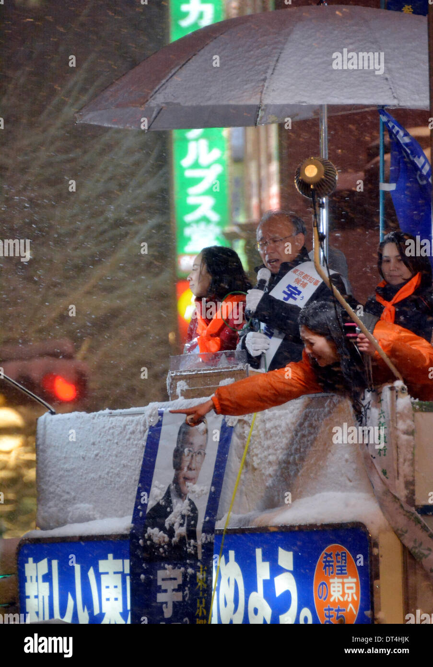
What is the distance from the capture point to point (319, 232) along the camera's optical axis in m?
6.55

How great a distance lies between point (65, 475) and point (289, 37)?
278 centimetres

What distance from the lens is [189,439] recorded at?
24.9ft

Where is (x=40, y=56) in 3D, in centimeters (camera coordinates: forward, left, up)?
(2450, 275, 433)

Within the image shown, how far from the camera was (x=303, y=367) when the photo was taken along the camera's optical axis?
701 centimetres

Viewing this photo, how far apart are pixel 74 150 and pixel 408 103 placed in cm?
1724

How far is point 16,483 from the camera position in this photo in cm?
2123

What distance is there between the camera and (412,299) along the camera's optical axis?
8.09 metres

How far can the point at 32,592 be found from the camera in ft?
26.6

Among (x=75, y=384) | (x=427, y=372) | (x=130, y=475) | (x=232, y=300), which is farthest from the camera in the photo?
(x=75, y=384)

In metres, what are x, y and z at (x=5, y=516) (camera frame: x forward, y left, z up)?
(21.20, 2.85, -2.47)

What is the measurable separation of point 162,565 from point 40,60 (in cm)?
1821

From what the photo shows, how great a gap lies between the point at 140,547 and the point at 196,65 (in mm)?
3172

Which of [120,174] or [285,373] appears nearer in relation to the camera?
[285,373]

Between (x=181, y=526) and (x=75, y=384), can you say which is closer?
(x=181, y=526)

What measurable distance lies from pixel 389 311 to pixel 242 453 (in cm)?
122

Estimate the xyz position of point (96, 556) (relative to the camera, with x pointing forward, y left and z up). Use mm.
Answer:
(7750, 596, -1105)

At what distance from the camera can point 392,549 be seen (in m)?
6.19

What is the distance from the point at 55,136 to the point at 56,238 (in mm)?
1730

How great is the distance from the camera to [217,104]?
28.7ft

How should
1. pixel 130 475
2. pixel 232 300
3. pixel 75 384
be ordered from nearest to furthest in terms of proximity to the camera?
1. pixel 130 475
2. pixel 232 300
3. pixel 75 384

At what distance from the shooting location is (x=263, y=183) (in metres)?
19.9

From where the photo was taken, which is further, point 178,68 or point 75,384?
point 75,384
